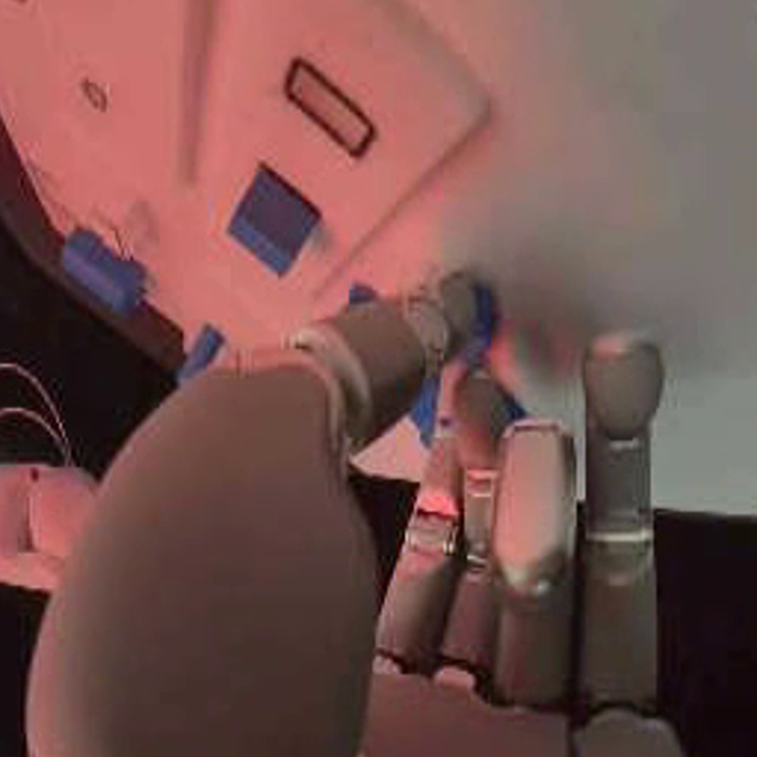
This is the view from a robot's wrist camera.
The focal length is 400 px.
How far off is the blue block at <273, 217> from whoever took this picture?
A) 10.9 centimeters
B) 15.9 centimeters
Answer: A)
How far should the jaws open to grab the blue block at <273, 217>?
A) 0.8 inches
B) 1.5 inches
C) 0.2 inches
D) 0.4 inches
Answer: A)
